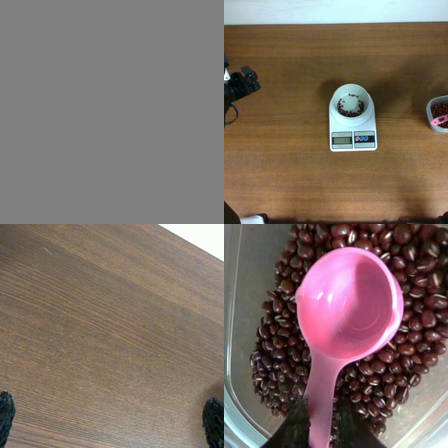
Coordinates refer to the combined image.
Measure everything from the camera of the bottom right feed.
Prompt: What's the left-right separation from the fingertips to the pink scoop at pixel (347, 305)? A rough figure will do. Spell it out.
Response: ten millimetres to the right

Prompt: Gripper-frame vertical error to the pink scoop at pixel (347, 305)? A rough figure will do. Spell it out.
Response: forty-four millimetres up

Prompt: How far does the pink scoop at pixel (347, 305) lie from the point of view of this shot? A rough figure will do. Spell it out.
Response: ninety-seven millimetres

